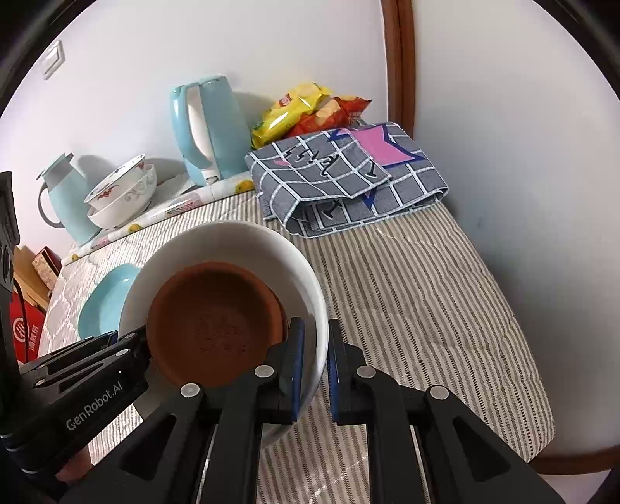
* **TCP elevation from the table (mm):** 102
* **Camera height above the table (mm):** 227
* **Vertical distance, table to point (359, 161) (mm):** 47
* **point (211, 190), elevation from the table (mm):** 26
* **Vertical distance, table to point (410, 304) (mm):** 0
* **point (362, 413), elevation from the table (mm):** 146
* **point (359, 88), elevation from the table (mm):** 102
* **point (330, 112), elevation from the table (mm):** 105
